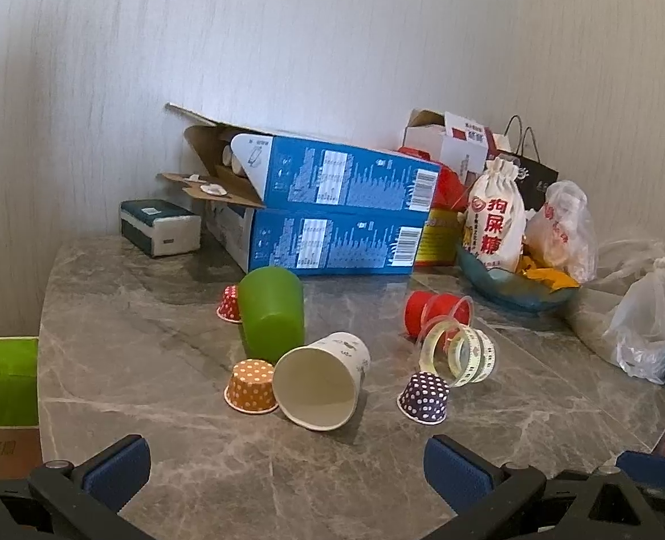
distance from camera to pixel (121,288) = 0.50 m.
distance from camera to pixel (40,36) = 0.49 m.
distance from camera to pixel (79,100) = 0.58 m.
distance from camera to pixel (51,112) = 0.56 m.
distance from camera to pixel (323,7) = 0.74 m.
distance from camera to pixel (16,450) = 0.34 m.
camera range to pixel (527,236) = 0.74 m.
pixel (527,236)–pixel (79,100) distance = 0.82 m.
